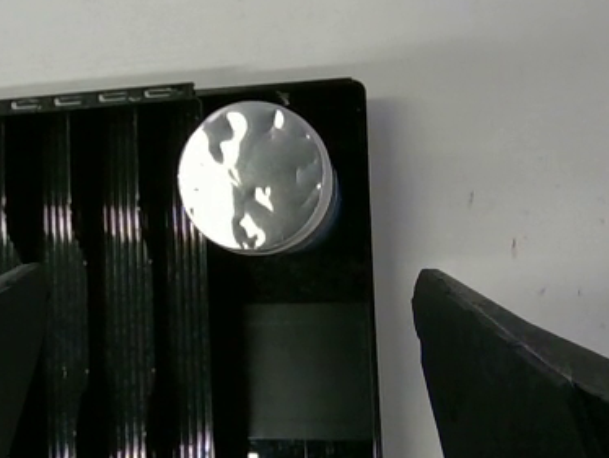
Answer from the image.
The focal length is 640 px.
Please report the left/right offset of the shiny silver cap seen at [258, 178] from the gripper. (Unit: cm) 0.7 to the right
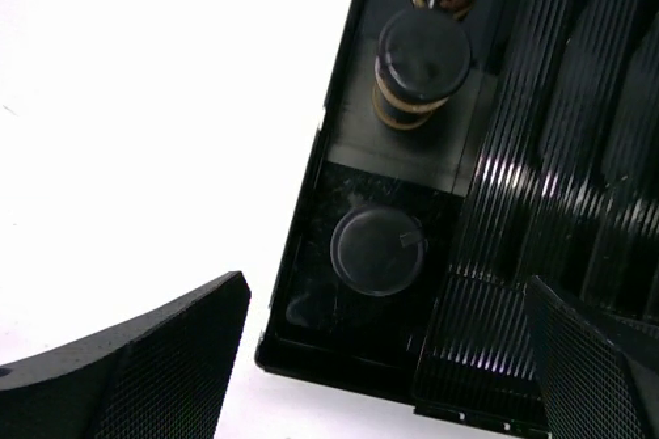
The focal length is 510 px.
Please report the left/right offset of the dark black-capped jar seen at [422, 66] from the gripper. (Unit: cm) 1.2 to the right
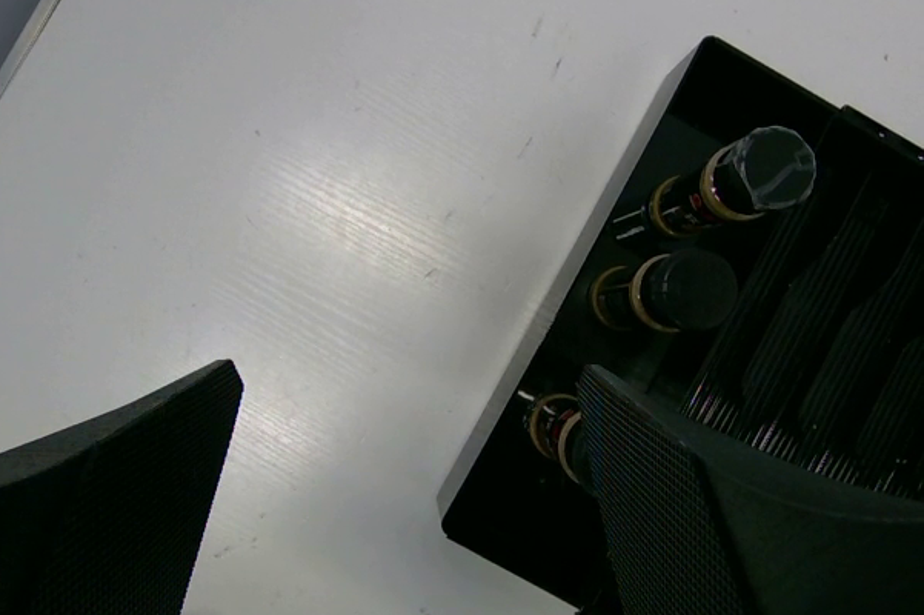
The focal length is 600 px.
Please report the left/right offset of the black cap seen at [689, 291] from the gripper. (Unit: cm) 12.5 to the right
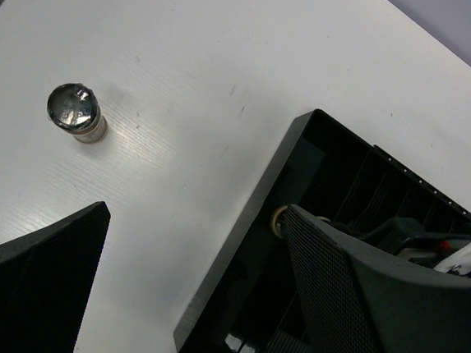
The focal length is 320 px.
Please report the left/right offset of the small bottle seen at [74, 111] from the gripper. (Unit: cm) 10.7 to the left
